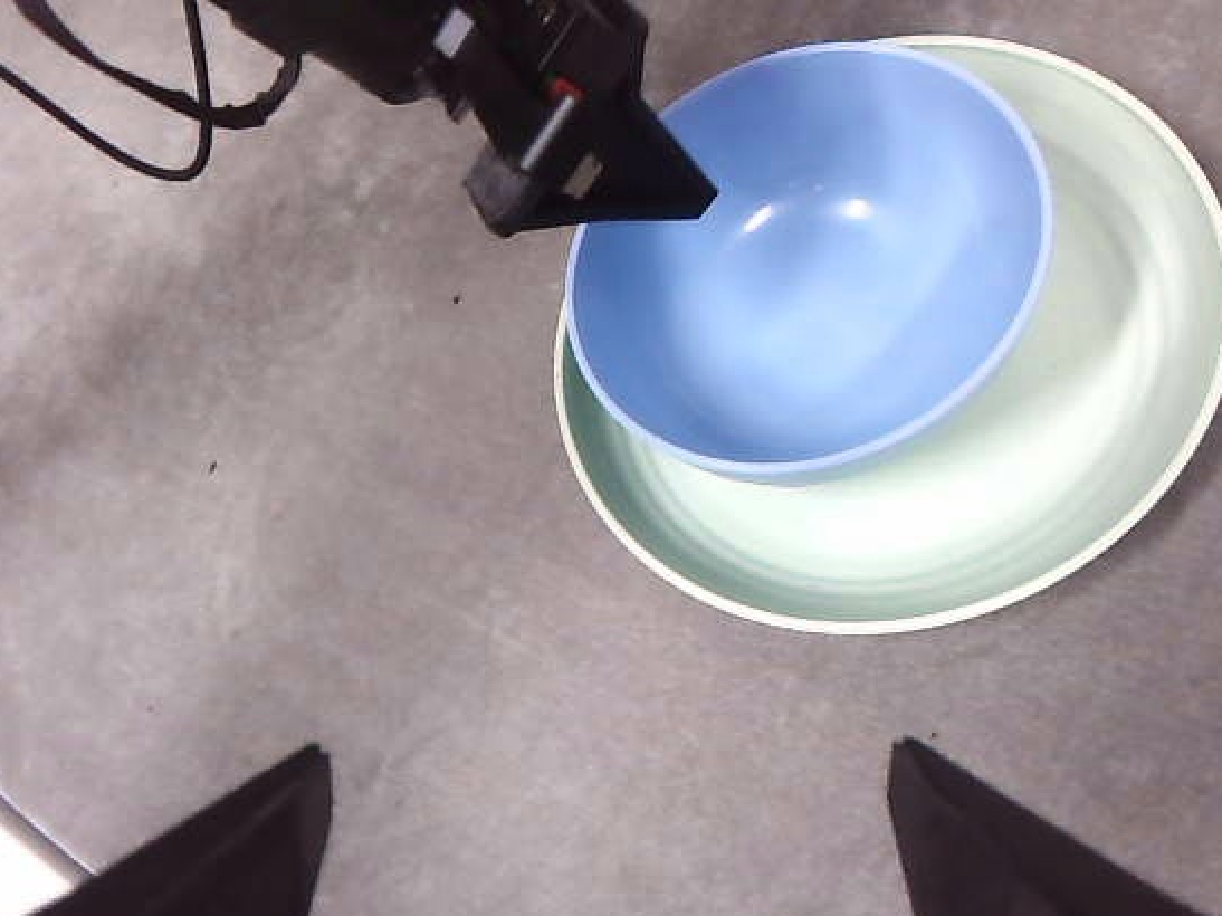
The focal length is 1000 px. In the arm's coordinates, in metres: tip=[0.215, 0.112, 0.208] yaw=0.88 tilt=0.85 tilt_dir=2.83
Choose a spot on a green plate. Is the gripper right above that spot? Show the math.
Green plate: pixel (1098, 425)
Where the gripper would land: (865, 885)
Gap right in the picture ≈ 0.079 m
Gap up in the picture ≈ 0.126 m
Picture right, in the arm's axes = (cos(yaw), sin(yaw)) = (cos(0.88), sin(0.88)) = (0.637, 0.771)
Picture up, in the arm's axes = (-sin(yaw), cos(yaw)) = (-0.771, 0.637)
Move = gap right * picture right + gap up * picture up = 0.079 * (0.637, 0.771) + 0.126 * (-0.771, 0.637) = (-0.047, 0.141) m
Goal = tip + move = (0.215, 0.112) + (-0.047, 0.141) = (0.168, 0.253) m
Length of the move = sqrt((-0.047)^2 + 0.141^2) = 0.149 m
Lined up (within 0.02 m)? 0.149 >= 0.02, so no
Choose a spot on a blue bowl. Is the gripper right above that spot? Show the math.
Blue bowl: pixel (809, 255)
Where the gripper would land: (865, 885)
Gap right in the picture ≈ 0.002 m
Gap up in the picture ≈ 0.204 m
Picture right, in the arm's axes = (cos(yaw), sin(yaw)) = (cos(0.88), sin(0.88)) = (0.637, 0.771)
Picture up, in the arm's axes = (-sin(yaw), cos(yaw)) = (-0.771, 0.637)
Move = gap right * picture right + gap up * picture up = 0.002 * (0.637, 0.771) + 0.204 * (-0.771, 0.637) = (-0.156, 0.131) m
Goal = tip + move = (0.215, 0.112) + (-0.156, 0.131) = (0.059, 0.243) m
Length of the move = sqrt((-0.156)^2 + 0.131^2) = 0.204 m
Lined up (within 0.02 m)? 0.204 >= 0.02, so no
